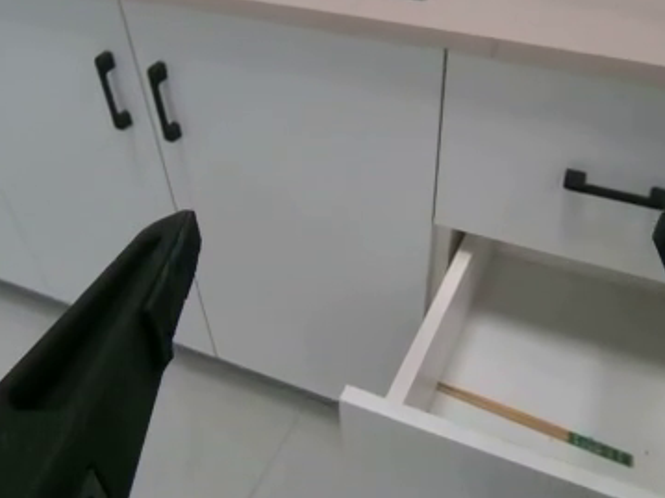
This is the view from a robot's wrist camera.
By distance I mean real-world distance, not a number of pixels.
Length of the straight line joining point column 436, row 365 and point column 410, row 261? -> ~13 cm.
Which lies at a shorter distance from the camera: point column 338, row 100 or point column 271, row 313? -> Point column 338, row 100.
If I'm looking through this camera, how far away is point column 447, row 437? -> ~48 cm.
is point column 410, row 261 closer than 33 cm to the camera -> Nope.
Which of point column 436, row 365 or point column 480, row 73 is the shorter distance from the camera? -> Point column 480, row 73.
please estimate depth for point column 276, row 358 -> ~98 cm.
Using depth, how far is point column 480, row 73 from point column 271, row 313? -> ~50 cm.
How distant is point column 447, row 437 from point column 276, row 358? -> ~53 cm.
